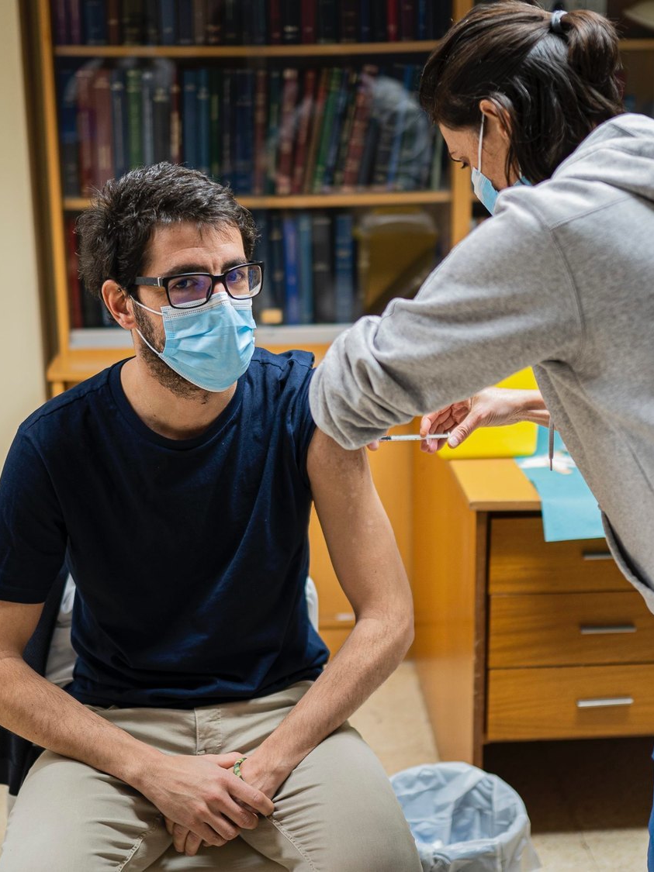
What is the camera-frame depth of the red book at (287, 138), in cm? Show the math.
Edge pixels: (291, 68), (282, 195)
True span across the line of sight ~ 31.4 cm
Span in the image = sqrt((291 - 282)**2 + (195 - 68)**2) = 127 px
Focal length ~ 1160 px
Distance = focal length * true span / span in the image = 1160 * 31.4 / 127 = 286.8 cm
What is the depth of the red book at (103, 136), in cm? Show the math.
Edge pixels: (98, 69), (104, 183)
True span across the line of sight ~ 27.6 cm
Span in the image = sqrt((104 - 98)**2 + (183 - 69)**2) = 114 px
Distance = focal length * true span / span in the image = 1160 * 27.6 / 114 = 280.8 cm
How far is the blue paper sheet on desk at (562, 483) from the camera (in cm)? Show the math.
Edge pixels: (538, 426), (580, 540)
True span across the line of sight ~ 21.5 cm
Span in the image = sqrt((580 - 538)**2 + (540 - 426)**2) = 121 px
Distance = focal length * true span / span in the image = 1160 * 21.5 / 121 = 206.1 cm
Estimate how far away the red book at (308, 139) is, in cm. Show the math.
Edge pixels: (317, 73), (296, 193)
True span across the line of sight ~ 30.1 cm
Span in the image = sqrt((317 - 296)**2 + (193 - 73)**2) = 122 px
Distance = focal length * true span / span in the image = 1160 * 30.1 / 122 = 286.2 cm
